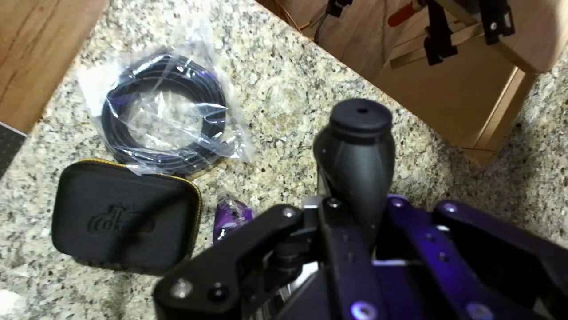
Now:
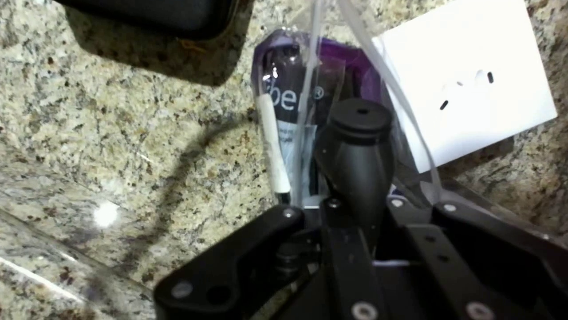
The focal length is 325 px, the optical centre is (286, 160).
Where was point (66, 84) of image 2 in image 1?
[62, 288]
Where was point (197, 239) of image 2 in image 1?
out of view
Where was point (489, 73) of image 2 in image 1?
hidden
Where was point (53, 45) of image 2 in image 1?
[53, 263]
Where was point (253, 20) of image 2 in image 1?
[199, 235]
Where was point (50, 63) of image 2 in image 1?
[50, 275]
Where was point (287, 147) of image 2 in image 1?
out of view
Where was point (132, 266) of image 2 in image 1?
out of view
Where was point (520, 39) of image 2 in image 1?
hidden
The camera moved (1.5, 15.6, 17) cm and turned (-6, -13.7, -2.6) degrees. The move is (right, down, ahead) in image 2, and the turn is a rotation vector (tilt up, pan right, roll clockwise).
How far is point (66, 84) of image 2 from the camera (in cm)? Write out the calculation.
In image 1: (62, 288)
Lens distortion: small
Without the rotation = (62, 288) rotated by (6, 13.7, 2.6) degrees = (163, 230)
Shift in y = 230 - 84 = 146 px
Pixels from centre = 230 - 160 = 70 px
Depth = (focal length * move down - pixels from centre * move ahead) / shift = (325 * 15.6 - 70 * 17) / 146 = (5070 - 1190) / 146 = 3880 / 146 = 26.6 cm
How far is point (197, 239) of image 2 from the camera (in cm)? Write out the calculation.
In image 1: out of view, so can't triangulate
Estimated depth ≈ 29.3 cm
